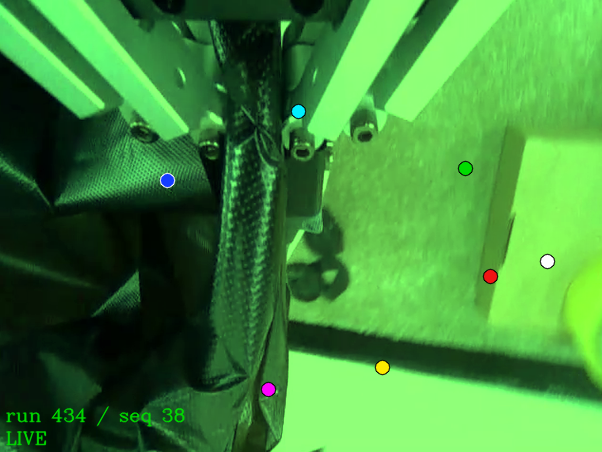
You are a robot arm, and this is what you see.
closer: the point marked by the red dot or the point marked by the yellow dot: The point marked by the red dot.
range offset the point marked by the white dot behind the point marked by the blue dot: 230 mm.
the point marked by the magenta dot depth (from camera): 120 mm.
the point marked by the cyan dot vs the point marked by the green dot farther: The point marked by the green dot.
